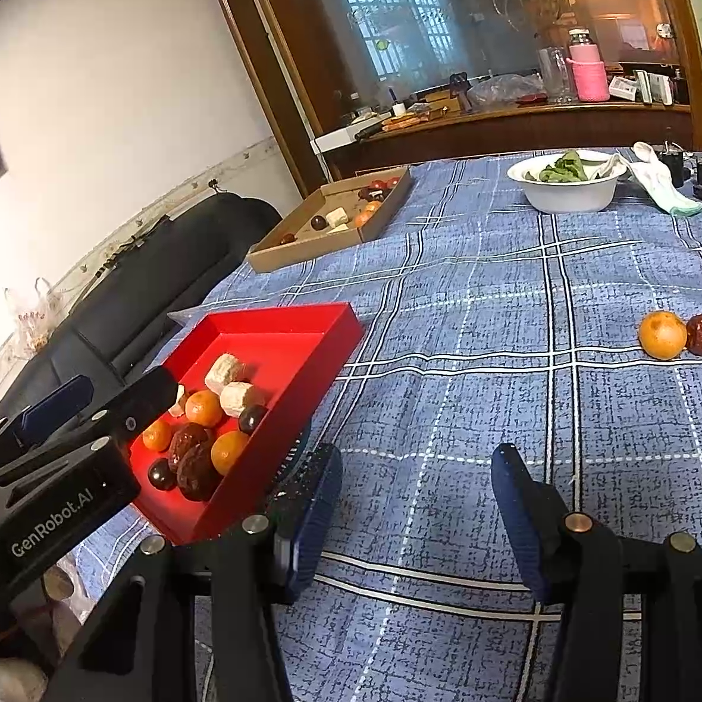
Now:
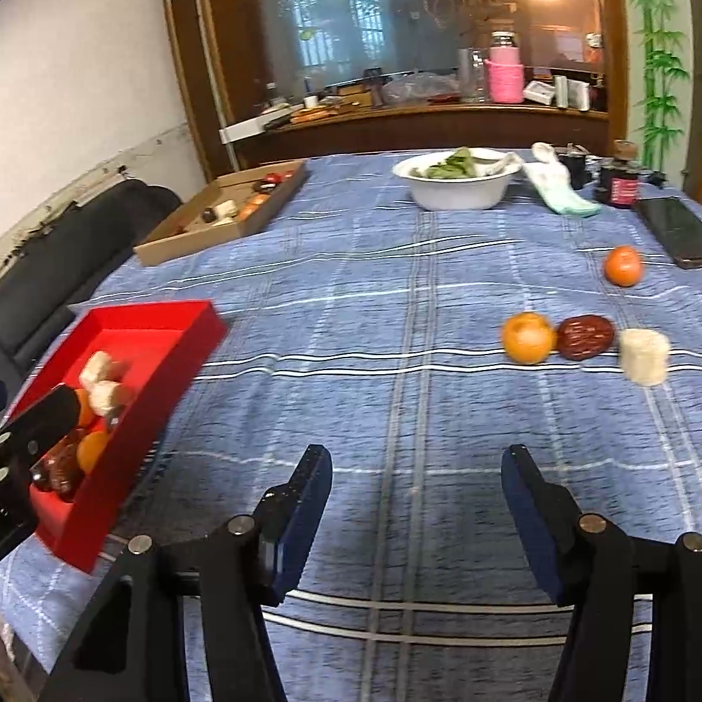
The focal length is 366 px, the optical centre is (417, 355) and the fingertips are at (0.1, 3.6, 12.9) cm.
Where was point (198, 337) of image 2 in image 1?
[339, 339]
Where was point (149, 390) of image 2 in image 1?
[291, 390]
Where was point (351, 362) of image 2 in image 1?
[501, 361]
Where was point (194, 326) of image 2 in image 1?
[335, 329]
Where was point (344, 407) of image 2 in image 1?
[499, 403]
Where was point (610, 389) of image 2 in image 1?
out of view
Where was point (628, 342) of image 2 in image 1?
out of view
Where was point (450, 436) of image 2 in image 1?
[602, 428]
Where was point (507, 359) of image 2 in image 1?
[645, 355]
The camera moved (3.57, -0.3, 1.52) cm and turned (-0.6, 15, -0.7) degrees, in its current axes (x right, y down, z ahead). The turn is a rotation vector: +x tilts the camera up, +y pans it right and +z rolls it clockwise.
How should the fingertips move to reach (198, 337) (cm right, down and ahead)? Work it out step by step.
Same point in image 1: (339, 339)
Lens distortion: too large to triangulate
Estimated depth ≈ 25.5 cm
Right of the camera ≈ -17.5 cm
Down from the camera ≈ -1.5 cm
Offset = (right, down, depth) − fingertips = (-17.5, -1.5, 25.5) − (0.1, 3.6, 12.9) = (-17.6, -5.1, 12.6) cm
Would closing now pinch that exact spot? no
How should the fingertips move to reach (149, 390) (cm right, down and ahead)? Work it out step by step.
Same point in image 1: (291, 390)
Lens distortion: too large to triangulate
Estimated depth ≈ 20.5 cm
Right of the camera ≈ -18.7 cm
Down from the camera ≈ 2.4 cm
Offset = (right, down, depth) − fingertips = (-18.7, 2.4, 20.5) − (0.1, 3.6, 12.9) = (-18.8, -1.2, 7.6) cm
Would closing now pinch that exact spot? no
